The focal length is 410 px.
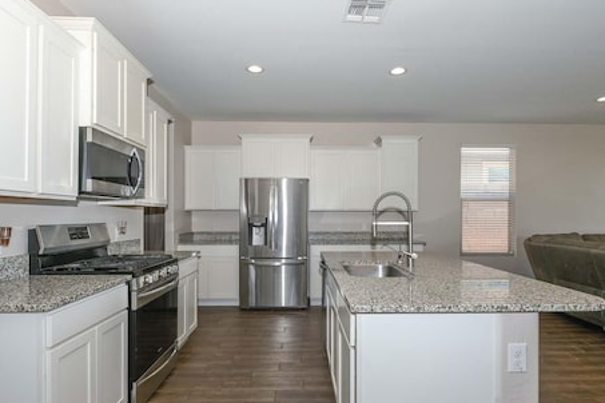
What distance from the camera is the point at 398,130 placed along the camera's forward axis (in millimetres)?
6156

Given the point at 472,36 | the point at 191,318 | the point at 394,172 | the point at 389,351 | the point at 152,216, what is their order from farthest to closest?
the point at 394,172 → the point at 152,216 → the point at 191,318 → the point at 472,36 → the point at 389,351

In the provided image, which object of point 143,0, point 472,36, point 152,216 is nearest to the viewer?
point 143,0

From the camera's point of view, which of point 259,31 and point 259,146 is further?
point 259,146

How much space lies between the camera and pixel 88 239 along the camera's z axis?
2.99 metres

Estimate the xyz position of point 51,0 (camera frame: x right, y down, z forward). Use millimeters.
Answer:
(-1557, -1245, 2635)

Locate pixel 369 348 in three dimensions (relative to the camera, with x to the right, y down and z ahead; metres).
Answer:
(0.29, 0.63, 1.75)

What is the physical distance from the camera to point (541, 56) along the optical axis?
3529mm

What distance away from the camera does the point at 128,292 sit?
2459 mm

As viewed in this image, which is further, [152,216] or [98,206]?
[152,216]

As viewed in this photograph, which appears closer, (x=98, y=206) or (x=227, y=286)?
(x=98, y=206)

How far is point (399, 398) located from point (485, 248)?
4.99 m

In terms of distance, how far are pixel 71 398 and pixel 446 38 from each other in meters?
3.30

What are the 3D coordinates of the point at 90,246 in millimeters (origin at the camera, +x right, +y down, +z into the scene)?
(-1532, 326, 3005)

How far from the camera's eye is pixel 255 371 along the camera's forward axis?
320 cm

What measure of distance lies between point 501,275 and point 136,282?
2165 mm

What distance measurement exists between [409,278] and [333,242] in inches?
128

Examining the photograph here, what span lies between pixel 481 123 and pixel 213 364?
4989 millimetres

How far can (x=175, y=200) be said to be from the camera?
5.24m

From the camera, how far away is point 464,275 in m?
2.39

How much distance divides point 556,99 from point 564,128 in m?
1.66

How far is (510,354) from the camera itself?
1727 mm

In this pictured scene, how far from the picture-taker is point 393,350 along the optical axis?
175 cm
